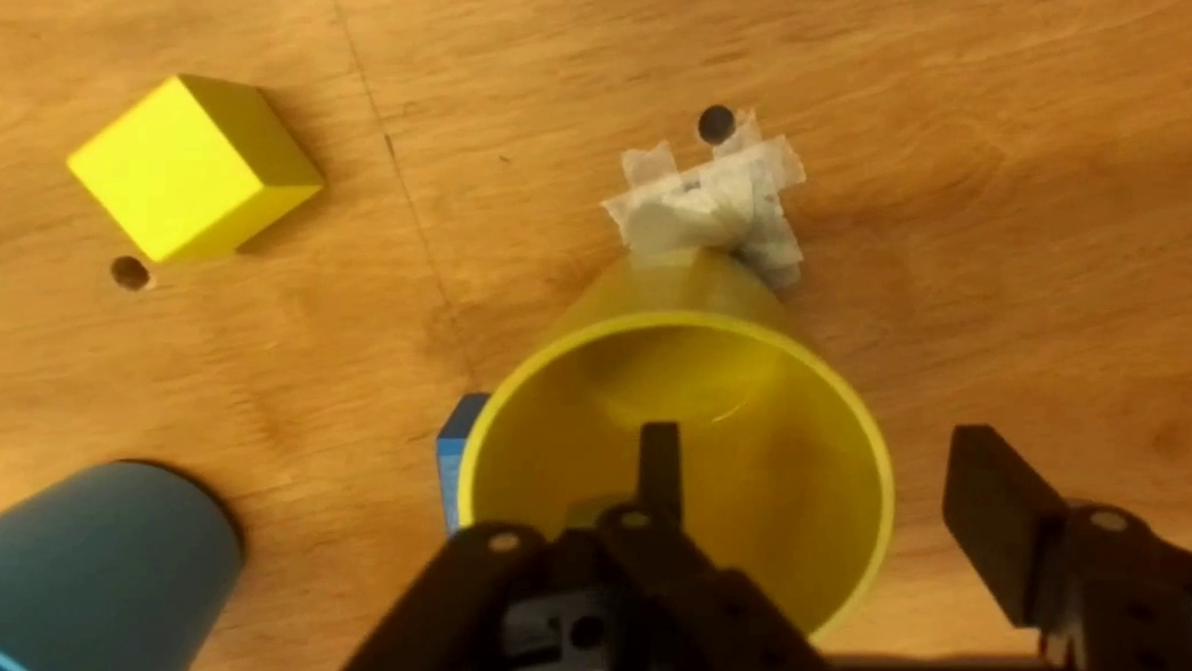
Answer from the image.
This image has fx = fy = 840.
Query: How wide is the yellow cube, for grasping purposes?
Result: 4.3 centimeters.
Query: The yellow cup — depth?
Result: 19.9 centimeters.
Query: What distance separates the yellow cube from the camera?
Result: 18.3 centimeters.
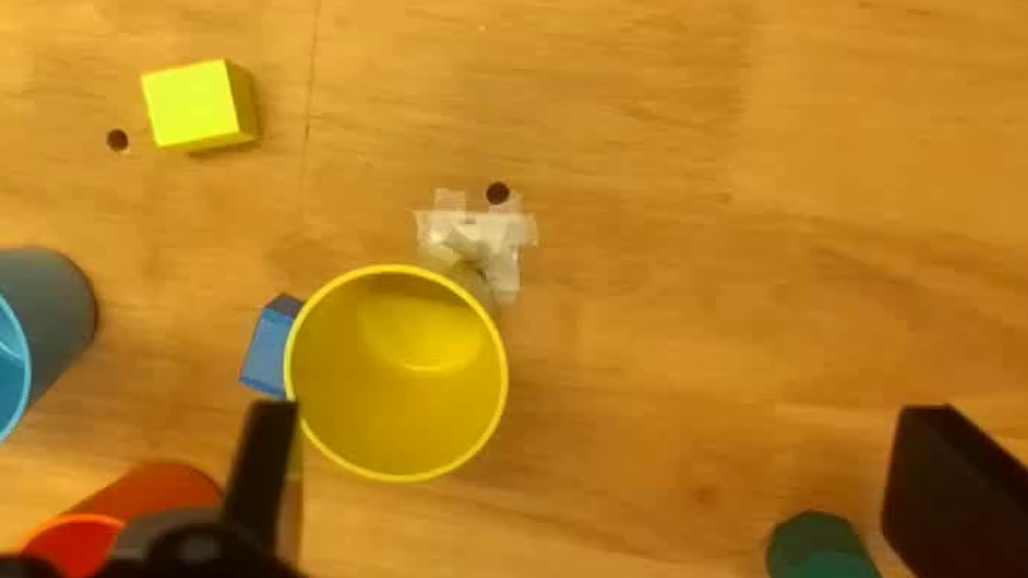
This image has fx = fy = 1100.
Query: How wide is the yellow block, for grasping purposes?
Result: 4.3 centimeters.
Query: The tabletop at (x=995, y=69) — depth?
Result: 39.5 centimeters.
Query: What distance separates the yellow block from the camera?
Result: 41.9 centimeters.
